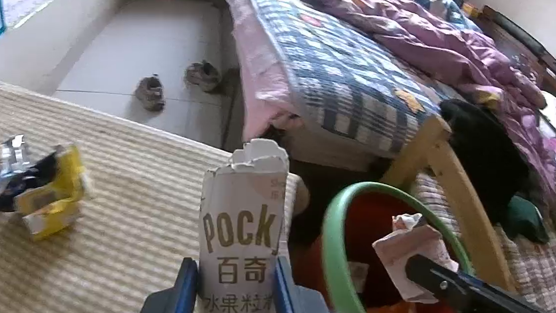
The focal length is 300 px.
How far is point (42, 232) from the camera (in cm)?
23.7
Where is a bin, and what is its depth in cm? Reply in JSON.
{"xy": [337, 255], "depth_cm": 27.8}
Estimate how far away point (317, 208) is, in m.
0.61
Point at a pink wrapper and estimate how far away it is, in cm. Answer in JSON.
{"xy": [412, 248], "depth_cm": 18.3}
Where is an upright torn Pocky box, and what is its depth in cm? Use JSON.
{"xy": [240, 246], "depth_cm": 10.8}
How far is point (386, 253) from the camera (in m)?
0.19
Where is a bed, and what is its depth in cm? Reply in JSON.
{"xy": [337, 48], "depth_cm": 62.8}
